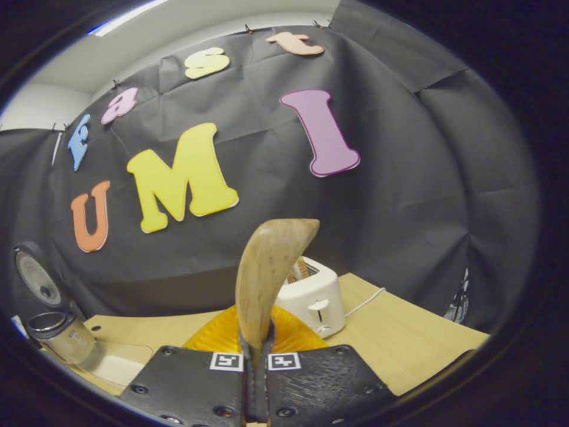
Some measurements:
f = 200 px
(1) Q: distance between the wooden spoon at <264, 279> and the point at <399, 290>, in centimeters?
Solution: ~73.1 cm.
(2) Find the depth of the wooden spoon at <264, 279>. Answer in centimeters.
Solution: ~8.0 cm.
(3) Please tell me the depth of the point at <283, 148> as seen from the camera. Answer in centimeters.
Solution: ~55.0 cm.
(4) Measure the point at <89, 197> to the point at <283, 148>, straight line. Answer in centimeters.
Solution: ~85.6 cm.
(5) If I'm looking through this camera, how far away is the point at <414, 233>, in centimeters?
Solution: ~57.1 cm.
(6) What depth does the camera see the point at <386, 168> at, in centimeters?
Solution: ~56.3 cm.
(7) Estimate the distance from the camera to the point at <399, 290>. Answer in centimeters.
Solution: ~58.4 cm.
